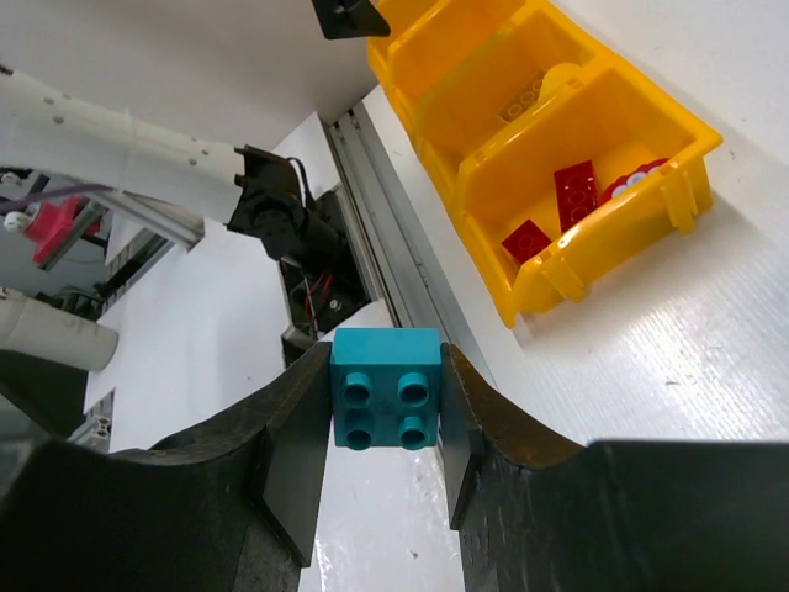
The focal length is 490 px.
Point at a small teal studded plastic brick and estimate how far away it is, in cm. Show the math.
Location: (385, 369)
Opposite edges: (385, 329), (385, 445)
Size in pixels = 445 - 329 = 116 px
Real size ~ 3.4 cm
Distance = focal length * real size / size in pixels = 490 * 3.4 / 116 = 14.4 cm
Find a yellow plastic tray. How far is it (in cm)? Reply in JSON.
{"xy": [506, 95], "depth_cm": 47.9}
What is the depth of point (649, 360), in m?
0.329
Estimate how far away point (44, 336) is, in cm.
74.8
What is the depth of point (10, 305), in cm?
71.8
